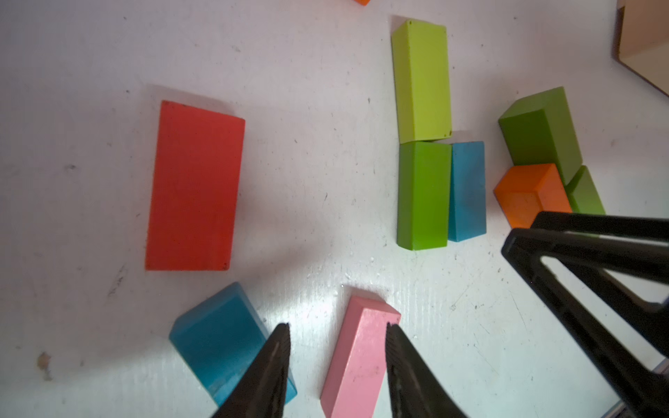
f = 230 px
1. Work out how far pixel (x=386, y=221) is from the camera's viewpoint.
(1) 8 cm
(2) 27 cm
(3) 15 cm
(3) 15 cm
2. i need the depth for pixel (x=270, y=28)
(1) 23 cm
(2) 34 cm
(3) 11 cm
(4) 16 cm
(3) 11 cm
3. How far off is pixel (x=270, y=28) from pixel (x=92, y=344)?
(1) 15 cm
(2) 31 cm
(1) 15 cm
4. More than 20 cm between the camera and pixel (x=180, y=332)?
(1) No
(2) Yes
(1) No
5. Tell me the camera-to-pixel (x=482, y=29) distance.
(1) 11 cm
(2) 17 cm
(2) 17 cm
